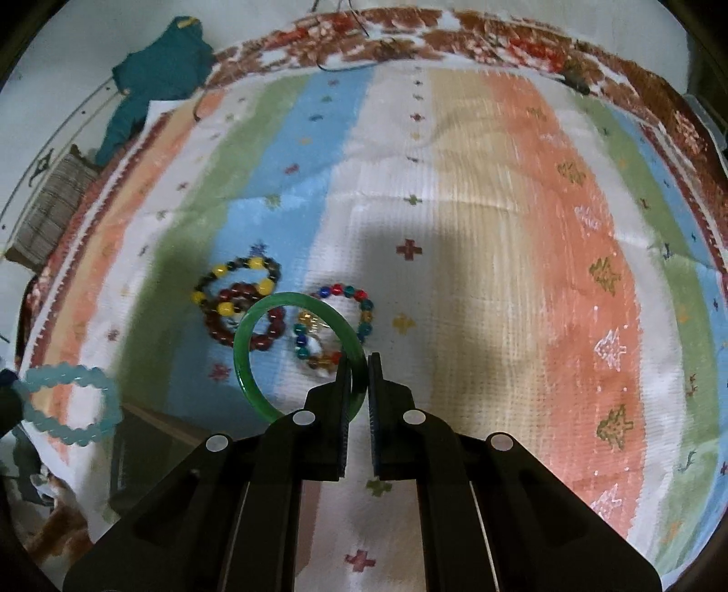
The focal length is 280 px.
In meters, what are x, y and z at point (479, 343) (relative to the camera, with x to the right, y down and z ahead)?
(0.081, 0.032, 0.183)

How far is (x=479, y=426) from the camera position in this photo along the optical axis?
15.9 centimetres

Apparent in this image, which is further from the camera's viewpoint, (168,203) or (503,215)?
(168,203)

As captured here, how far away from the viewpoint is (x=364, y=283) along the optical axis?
0.215 m

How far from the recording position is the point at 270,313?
218mm

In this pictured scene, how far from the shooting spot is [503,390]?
0.167 metres

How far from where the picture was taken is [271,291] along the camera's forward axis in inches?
8.90

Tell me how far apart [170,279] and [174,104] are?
25.86 inches

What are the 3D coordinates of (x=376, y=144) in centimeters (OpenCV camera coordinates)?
(1.5, -17.5, 28.5)

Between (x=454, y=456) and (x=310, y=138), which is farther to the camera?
(x=310, y=138)

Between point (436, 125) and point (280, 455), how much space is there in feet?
1.187

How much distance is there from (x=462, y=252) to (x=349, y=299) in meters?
0.098

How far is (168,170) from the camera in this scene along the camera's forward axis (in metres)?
0.357

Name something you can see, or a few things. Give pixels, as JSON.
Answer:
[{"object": "green jade bangle", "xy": [291, 310]}]

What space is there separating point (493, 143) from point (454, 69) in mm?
268

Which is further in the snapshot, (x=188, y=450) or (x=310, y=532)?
(x=188, y=450)

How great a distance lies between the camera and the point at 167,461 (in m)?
0.168

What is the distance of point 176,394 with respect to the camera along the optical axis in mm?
198
